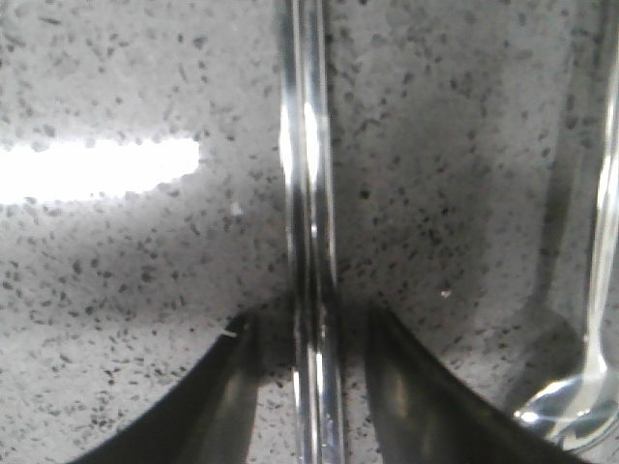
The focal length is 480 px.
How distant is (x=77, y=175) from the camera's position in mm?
104

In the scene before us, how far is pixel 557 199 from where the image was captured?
11.8 cm

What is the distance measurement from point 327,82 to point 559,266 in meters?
0.077

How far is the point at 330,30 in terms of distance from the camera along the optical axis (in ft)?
0.323

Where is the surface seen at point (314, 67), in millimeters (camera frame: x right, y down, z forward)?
(2, -32, 100)

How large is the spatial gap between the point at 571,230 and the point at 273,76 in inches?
3.28

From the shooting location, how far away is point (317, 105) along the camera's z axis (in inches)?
4.06

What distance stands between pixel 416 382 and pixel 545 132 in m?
0.067

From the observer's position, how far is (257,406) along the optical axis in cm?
13.1

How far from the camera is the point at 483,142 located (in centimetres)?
11.1

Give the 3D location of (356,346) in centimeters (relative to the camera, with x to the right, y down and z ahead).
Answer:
(1.3, 3.4, 12.7)

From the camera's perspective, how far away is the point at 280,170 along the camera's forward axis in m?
0.108

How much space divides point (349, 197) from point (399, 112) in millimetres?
22

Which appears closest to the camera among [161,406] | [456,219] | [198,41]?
[161,406]

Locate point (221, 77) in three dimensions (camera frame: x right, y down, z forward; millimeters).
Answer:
(-18, -30, 100)

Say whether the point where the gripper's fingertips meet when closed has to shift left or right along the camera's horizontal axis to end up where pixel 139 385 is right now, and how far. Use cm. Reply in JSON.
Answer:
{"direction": "left", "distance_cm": 4.6}

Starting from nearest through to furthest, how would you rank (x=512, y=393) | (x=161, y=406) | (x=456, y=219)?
(x=161, y=406) < (x=456, y=219) < (x=512, y=393)

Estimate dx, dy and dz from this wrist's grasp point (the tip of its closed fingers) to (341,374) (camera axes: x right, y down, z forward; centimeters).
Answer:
(0.6, 0.9, 1.1)

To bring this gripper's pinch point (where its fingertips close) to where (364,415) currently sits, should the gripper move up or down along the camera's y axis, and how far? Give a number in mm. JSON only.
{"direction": "down", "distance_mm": 23}

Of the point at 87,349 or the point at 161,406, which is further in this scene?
the point at 87,349

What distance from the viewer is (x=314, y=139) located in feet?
0.347

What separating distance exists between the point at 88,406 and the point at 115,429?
0.010 metres

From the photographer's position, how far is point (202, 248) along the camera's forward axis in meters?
0.113

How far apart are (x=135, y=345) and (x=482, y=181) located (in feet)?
0.309

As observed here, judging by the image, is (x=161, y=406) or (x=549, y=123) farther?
(x=549, y=123)

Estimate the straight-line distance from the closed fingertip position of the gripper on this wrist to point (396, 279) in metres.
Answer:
0.026
